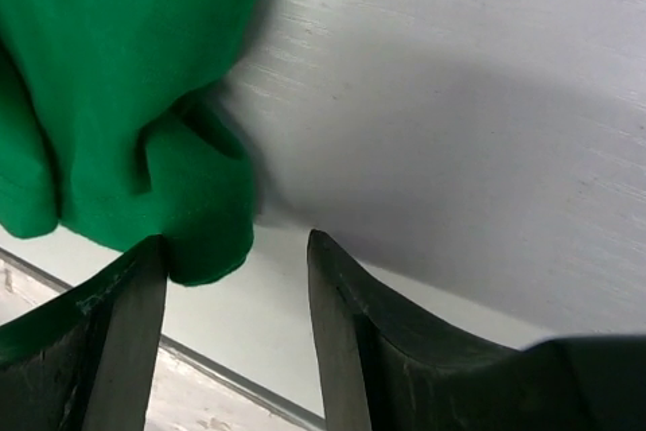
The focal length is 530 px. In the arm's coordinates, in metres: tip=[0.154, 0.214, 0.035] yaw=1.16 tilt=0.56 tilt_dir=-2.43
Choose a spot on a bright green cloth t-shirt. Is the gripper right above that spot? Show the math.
Bright green cloth t-shirt: pixel (63, 23)
Spot straight below the gripper: (237, 243)
Offset right in the image ≈ -0.046 m
Offset up in the image ≈ 0.056 m
Image right, in the arm's axes = (cos(yaw), sin(yaw)) = (cos(1.16), sin(1.16)) = (0.399, 0.917)
Image up, in the arm's axes = (-sin(yaw), cos(yaw)) = (-0.917, 0.399)
Move = offset right * image right + offset up * image up = -0.046 * (0.399, 0.917) + 0.056 * (-0.917, 0.399) = (-0.070, -0.020) m
Goal = tip + move = (0.154, 0.214) + (-0.070, -0.020) = (0.084, 0.194) m
Length of the move = sqrt((-0.070)^2 + (-0.020)^2) = 0.073 m
Lined up (within 0.02 m)? 0.073 >= 0.02, so no
